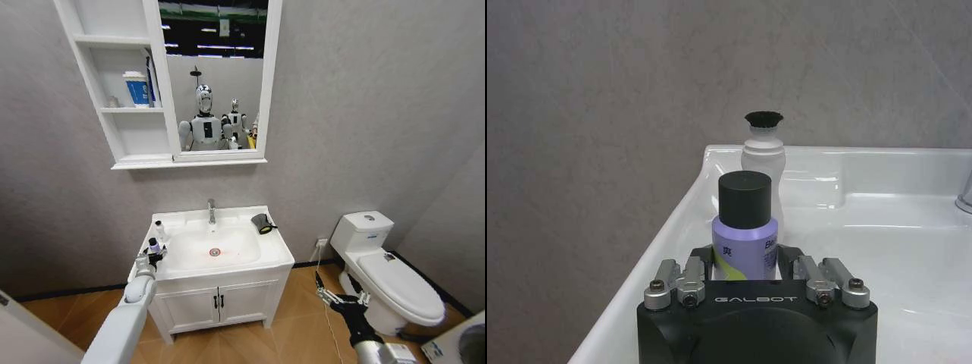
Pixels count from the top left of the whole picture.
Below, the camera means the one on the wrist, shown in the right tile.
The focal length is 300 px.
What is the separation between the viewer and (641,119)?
491 mm

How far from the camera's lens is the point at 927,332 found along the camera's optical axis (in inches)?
13.67

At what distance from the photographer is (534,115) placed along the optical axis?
0.511 meters

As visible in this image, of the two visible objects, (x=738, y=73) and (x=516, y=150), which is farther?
(x=516, y=150)

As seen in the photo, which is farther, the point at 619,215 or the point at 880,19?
the point at 619,215

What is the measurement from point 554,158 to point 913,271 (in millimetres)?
605

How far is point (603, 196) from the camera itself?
1.824 feet

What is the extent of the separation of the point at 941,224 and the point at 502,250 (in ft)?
2.684

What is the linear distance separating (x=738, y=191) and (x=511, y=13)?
520 mm

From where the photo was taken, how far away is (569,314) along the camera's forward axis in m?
0.690

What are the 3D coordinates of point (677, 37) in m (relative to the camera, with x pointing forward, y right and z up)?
(0.438, -0.078, 0.220)

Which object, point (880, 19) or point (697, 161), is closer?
point (880, 19)

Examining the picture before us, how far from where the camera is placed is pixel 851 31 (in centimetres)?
40.7

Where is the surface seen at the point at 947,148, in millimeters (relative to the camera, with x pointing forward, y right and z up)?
(442, 326, 55)

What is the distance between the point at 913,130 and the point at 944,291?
230mm

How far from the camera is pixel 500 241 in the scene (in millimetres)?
628

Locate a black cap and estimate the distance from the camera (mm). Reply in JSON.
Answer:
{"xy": [744, 200], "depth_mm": 175}

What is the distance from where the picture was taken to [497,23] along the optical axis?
1.516 ft
